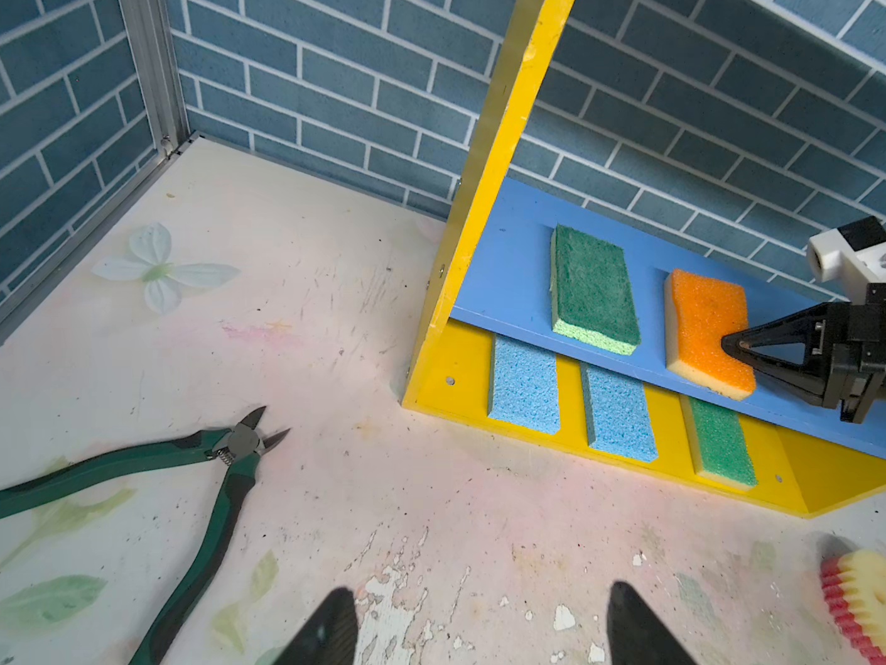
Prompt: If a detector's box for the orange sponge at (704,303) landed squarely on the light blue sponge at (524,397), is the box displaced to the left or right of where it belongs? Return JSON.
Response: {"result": "left"}

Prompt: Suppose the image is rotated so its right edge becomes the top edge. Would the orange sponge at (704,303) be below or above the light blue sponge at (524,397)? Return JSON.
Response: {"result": "above"}

